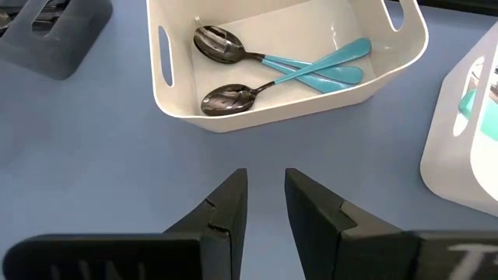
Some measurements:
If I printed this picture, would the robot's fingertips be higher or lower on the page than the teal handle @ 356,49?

Lower

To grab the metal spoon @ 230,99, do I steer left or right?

Left

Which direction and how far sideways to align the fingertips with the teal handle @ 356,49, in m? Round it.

0.09 metres right

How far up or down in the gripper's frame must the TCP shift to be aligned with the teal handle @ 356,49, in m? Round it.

0.05 metres up

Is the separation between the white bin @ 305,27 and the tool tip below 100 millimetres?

No

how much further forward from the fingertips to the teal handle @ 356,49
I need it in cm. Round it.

~16 centimetres

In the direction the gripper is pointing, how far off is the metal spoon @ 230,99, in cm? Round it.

~15 centimetres

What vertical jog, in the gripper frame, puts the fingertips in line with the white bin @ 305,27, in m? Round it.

0.07 metres up

